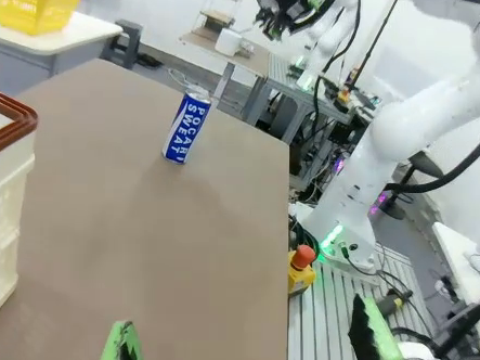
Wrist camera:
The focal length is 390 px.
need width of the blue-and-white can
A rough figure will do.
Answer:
Just about 5 centimeters.
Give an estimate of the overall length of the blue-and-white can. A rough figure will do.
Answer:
Around 15 centimeters, longest side.
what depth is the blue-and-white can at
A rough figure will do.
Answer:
About 68 centimeters.
